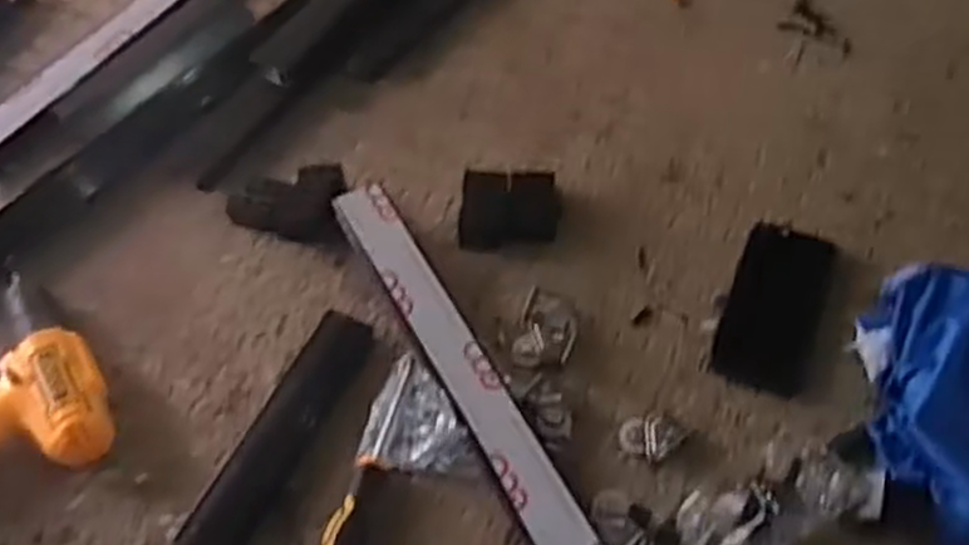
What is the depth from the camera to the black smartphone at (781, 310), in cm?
85.2
